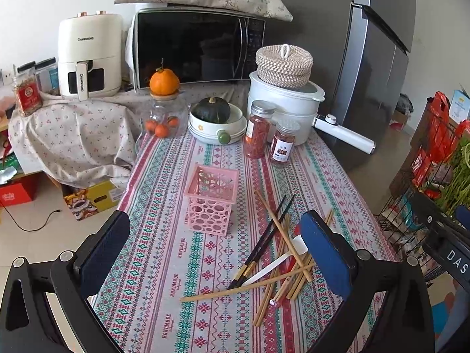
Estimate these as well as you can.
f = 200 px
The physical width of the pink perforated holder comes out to 73 millimeters.
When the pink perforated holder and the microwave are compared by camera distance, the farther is the microwave.
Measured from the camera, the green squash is 550 millimeters away.
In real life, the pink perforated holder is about 119 millimeters long.
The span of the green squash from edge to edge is 110 millimeters.
